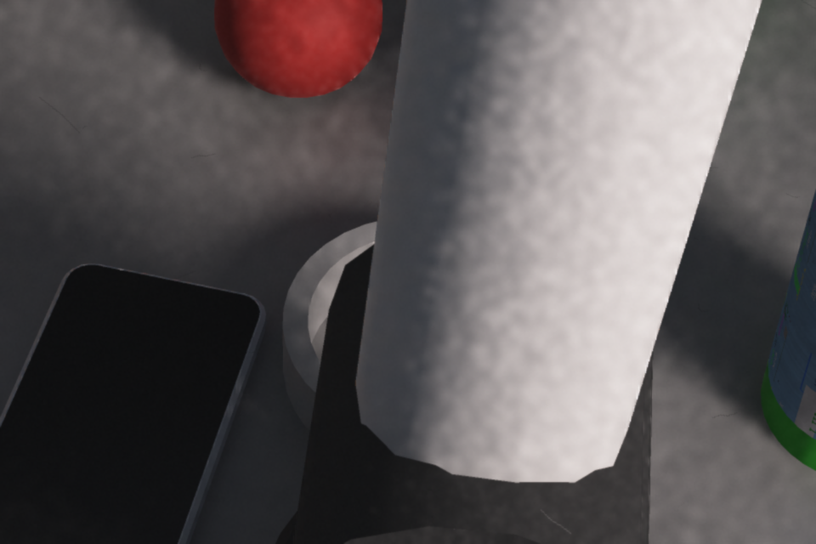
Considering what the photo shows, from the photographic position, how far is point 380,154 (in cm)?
75.4

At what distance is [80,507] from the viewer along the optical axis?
639 millimetres

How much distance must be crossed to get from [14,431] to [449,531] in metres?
0.228

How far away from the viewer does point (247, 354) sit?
2.236 ft

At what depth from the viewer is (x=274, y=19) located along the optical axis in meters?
0.730

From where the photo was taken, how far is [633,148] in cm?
39.8

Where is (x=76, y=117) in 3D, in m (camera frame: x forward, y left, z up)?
(0.761, 0.124, 0.057)

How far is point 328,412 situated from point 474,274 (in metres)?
0.104

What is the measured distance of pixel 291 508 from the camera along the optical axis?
652mm

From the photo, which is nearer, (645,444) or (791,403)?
(645,444)

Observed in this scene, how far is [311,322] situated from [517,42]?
1.039 ft

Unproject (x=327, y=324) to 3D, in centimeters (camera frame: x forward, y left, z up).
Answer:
(56.6, 2.2, -1.4)

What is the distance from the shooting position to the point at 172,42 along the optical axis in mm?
789

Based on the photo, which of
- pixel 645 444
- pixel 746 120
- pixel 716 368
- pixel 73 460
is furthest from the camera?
pixel 746 120

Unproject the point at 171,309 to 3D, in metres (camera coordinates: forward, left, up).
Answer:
(0.692, 0.080, -0.013)

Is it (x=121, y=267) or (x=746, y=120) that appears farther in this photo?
(x=746, y=120)

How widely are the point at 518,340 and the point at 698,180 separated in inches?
2.09

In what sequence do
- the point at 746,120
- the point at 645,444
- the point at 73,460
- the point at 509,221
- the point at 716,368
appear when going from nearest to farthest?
1. the point at 509,221
2. the point at 645,444
3. the point at 73,460
4. the point at 716,368
5. the point at 746,120

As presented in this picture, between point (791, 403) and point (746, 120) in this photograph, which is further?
point (746, 120)

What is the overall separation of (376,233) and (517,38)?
0.102 meters

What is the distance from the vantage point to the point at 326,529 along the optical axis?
0.493 meters

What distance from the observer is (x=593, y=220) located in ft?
1.353
